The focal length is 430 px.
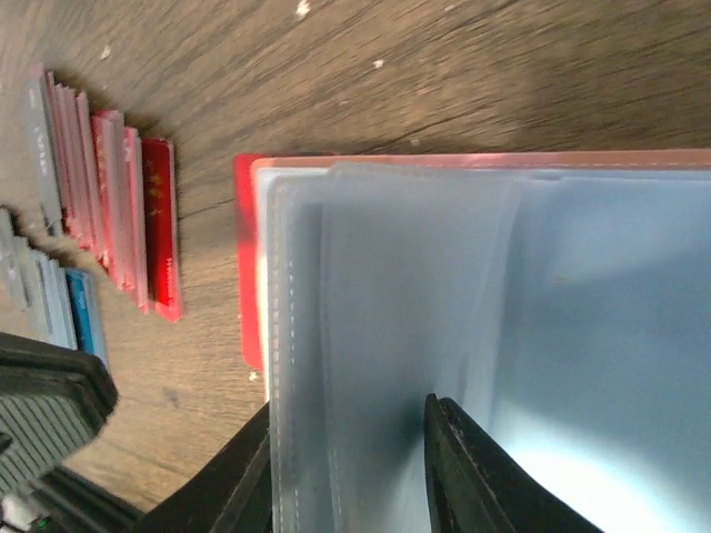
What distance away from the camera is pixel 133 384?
267 millimetres

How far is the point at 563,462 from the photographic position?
0.315 ft

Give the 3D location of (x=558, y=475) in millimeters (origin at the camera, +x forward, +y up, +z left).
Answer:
(98, -48, -47)

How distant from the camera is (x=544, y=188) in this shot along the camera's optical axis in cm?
9.0

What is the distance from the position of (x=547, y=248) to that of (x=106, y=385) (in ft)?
0.332

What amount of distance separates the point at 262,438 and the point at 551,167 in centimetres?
8.0

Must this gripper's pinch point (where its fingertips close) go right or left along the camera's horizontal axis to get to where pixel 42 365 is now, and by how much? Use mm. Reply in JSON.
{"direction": "left", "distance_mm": 68}

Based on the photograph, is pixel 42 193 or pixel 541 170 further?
pixel 42 193

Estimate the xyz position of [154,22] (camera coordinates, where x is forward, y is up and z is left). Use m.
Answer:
(0.185, 0.105, 0.086)

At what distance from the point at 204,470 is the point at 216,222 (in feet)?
0.436

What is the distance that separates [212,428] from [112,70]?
18.6cm

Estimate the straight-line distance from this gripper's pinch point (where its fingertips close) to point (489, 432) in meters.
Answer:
0.034

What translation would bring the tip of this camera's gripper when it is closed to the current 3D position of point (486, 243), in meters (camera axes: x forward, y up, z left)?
(0.000, 0.039, -0.028)

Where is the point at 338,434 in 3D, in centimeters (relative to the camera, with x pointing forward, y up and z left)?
(8.0, -3.1, 0.3)

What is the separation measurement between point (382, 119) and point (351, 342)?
0.233ft

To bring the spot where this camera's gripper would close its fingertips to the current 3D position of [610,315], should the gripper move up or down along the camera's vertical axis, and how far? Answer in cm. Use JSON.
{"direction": "up", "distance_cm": 2.5}

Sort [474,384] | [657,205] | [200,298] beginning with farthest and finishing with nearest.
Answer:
[200,298], [474,384], [657,205]

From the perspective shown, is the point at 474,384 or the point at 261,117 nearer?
the point at 474,384

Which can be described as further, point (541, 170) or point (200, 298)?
point (200, 298)

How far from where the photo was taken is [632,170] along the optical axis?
8.2cm

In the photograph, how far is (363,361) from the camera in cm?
8.1

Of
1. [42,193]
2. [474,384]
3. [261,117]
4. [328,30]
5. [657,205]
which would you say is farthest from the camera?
[42,193]

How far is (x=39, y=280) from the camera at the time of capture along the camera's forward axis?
1.047 ft

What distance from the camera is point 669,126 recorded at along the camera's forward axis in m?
0.082

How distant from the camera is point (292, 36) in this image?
0.452ft

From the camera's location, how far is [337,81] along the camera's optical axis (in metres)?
0.130

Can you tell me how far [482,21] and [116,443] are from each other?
1.112 feet
